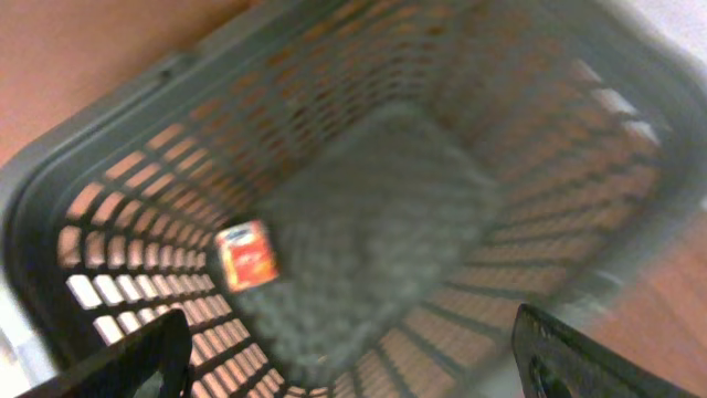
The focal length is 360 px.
Query: Would cropping away the left half of this picture keep the small orange carton @ x=241, y=241 in view?
Result: No
Query: Looking at a transparency of this image from the side where it reads correctly, is the small orange carton @ x=241, y=241 to the right or left?
Result: Left
